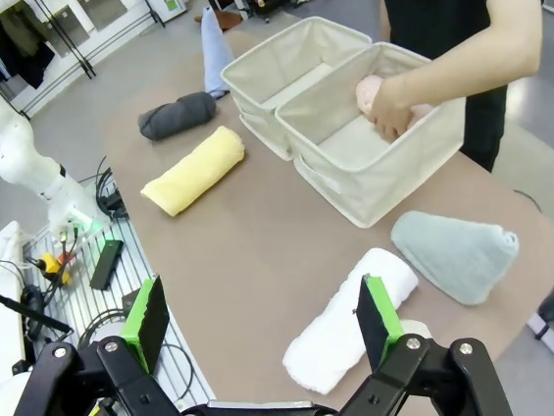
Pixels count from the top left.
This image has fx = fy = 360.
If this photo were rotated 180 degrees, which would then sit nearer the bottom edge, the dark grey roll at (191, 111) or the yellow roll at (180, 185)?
the dark grey roll
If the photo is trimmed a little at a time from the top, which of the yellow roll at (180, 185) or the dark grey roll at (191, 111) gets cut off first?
the dark grey roll
